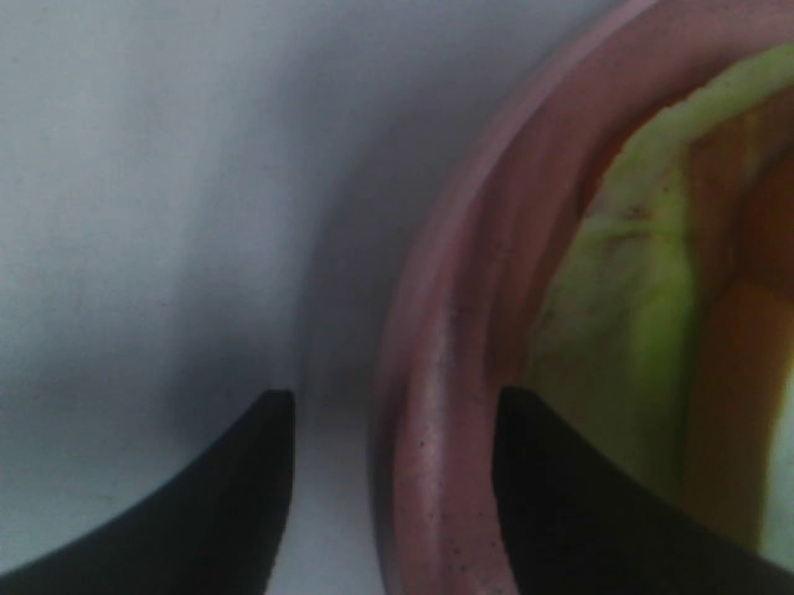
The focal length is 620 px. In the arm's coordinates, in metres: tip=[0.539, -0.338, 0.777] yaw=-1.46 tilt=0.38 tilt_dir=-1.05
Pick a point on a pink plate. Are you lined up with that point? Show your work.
Pink plate: pixel (447, 373)
Going straight down, the gripper lands at: (366, 396)
Error right in the image ≈ 0.016 m
Error up in the image ≈ 0.006 m
Image right, in the arm's axes = (cos(yaw), sin(yaw)) = (cos(-1.46), sin(-1.46)) = (0.111, -0.994)
Image up, in the arm's axes = (-sin(yaw), cos(yaw)) = (0.994, 0.111)
Move = error right × image right + error up × image up = 0.016 × (0.111, -0.994) + 0.006 × (0.994, 0.111) = (0.008, -0.015) m
Target = tip + move = (0.539, -0.338) + (0.008, -0.015) = (0.547, -0.353) m
Distance to move = √(0.008² + (-0.015)²) = 0.017 m
Lined up (within 0.02 m)? 0.017 < 0.02, so yes
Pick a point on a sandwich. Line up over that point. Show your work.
Sandwich: pixel (645, 322)
Going straight down, the gripper lands at: (366, 396)
Error right in the image ≈ 0.053 m
Error up in the image ≈ 0.018 m
Image right, in the arm's axes = (cos(yaw), sin(yaw)) = (cos(-1.46), sin(-1.46)) = (0.111, -0.994)
Image up, in the arm's axes = (-sin(yaw), cos(yaw)) = (0.994, 0.111)
Move = error right × image right + error up × image up = 0.053 × (0.111, -0.994) + 0.018 × (0.994, 0.111) = (0.024, -0.051) m
Target = tip + move = (0.539, -0.338) + (0.024, -0.051) = (0.563, -0.389) m
Distance to move = √(0.024² + (-0.051)²) = 0.056 m
Lined up to begin with (within 0.02 m)? 0.056 ≥ 0.02, so no
